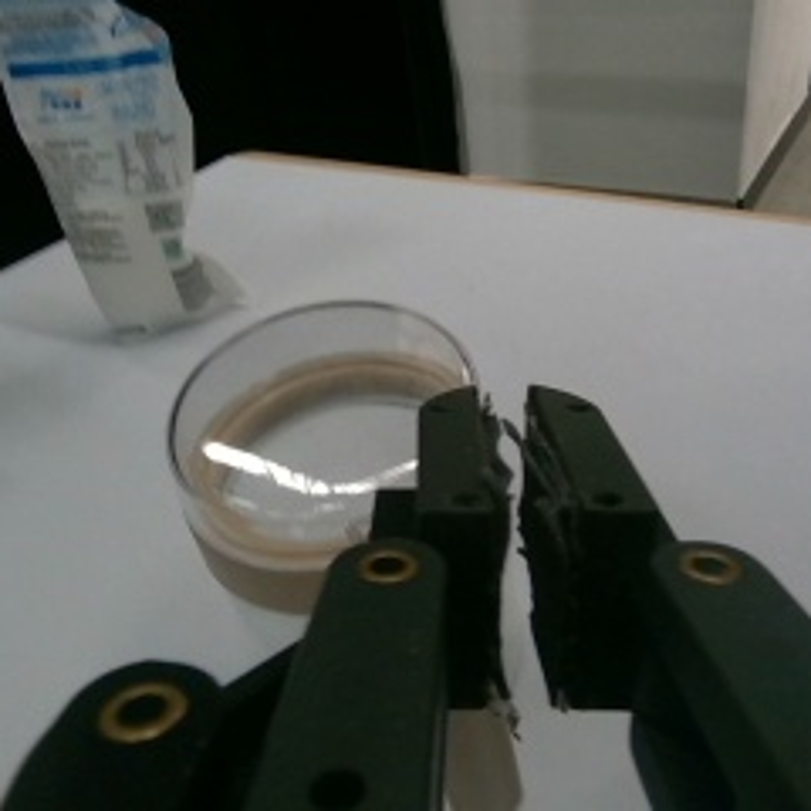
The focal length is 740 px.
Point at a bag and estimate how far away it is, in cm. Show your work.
Location: (109, 174)
Edges: (43, 173), (192, 129)
Size in pixels = √((192 - 43)² + (173 - 129)²) = 155 px
Physical size ≈ 8.3 cm
Distance = focal length · physical size / size in pixels = 740 · 8.3 / 155 = 39.6 cm
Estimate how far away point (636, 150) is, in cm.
175.3
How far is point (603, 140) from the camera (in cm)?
177.4
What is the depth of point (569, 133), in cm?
180.5
